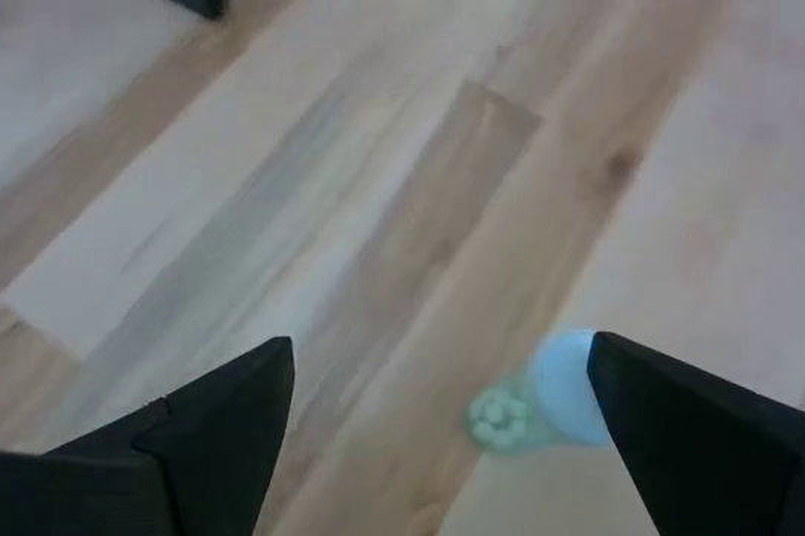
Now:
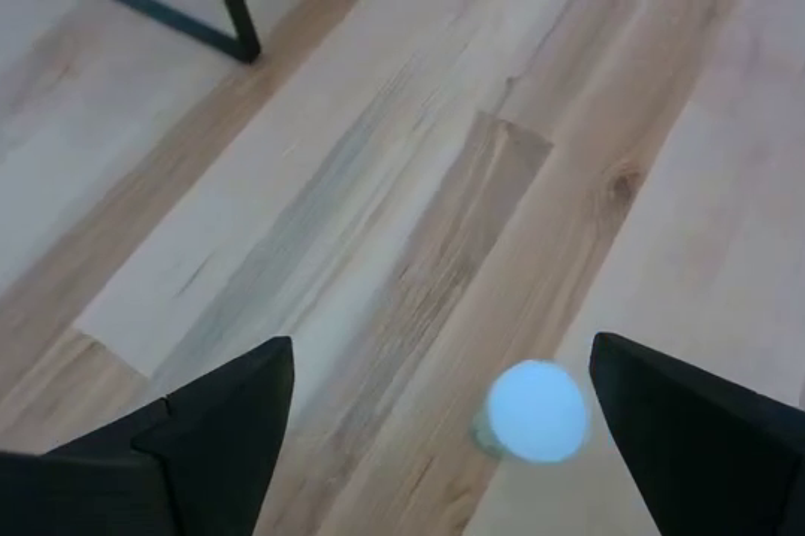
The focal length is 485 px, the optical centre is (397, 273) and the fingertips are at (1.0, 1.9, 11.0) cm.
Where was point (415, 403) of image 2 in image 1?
[384, 396]
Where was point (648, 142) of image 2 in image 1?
[648, 121]
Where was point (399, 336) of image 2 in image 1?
[368, 321]
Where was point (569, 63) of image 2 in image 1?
[566, 33]
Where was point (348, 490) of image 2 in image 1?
[309, 487]
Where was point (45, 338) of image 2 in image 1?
out of view
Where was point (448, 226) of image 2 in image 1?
[428, 201]
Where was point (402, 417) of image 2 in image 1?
[369, 410]
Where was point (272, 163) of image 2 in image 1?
[236, 127]
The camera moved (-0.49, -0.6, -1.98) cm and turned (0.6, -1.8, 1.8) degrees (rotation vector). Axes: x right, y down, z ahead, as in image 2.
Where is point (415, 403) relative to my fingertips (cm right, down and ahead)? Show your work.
Same point in image 1: (384, 396)
Lens distortion: small
With the camera's turn undone = (384, 396) rotated by (-0.6, 1.8, -1.8) degrees = (403, 402)
Disparity in x = 403 − 415 = -12 px
Pixels from centre = 403 − 397 = 6 px
Depth = (focal length × move right − pixels from centre × move ahead) ÷ disparity = (485 × (-0.49) − 6 × (-1.98)) ÷ (-12) = (-237.65 − (-11.88)) ÷ (-12) = -225.77 ÷ (-12) = 18.8 cm
Right of the camera = (x − centre x) × depth ÷ focal length = (415 − 397) × 18.8 ÷ 485 = 0.7 cm
Down from the camera = (y − centre y) × depth ÷ focal length = (403 − 273) × 18.8 ÷ 485 = 5.0 cm
From the fingertips = (right, down, depth) − fingertips = (0.7, 5.0, 18.8) − (1.0, 1.9, 11.0) = (-0.3, 3.1, 7.8) cm
If I closed now, would that point be between the fingertips? no
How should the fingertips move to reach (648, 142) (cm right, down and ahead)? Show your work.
Same point in image 1: (648, 121)
Lens distortion: small
With the camera's turn undone = (648, 121) rotated by (-0.6, 1.8, -1.8) degrees = (662, 116)
Disparity in y = 116 − 142 = -26 px
Pixels from centre = 116 − 273 = -157 px
Depth = (focal length × move down − pixels from centre × move ahead) ÷ disparity = (485 × (-0.6) − (-157) × (-1.98)) ÷ (-26) = (-291 − 310.86) ÷ (-26) = -601.86 ÷ (-26) = 23.1 cm
Right of the camera = (x − centre x) × depth ÷ focal length = (648 − 397) × 23.1 ÷ 485 = 12.0 cm
Down from the camera = (y − centre y) × depth ÷ focal length = (142 − 273) × 23.1 ÷ 485 = -6.2 cm
From the fingertips = (right, down, depth) − fingertips = (12.0, -6.2, 23.1) − (1.0, 1.9, 11.0) = (11.0, -8.1, 12.1) cm
If I closed now, would that point be between the fingertips? no
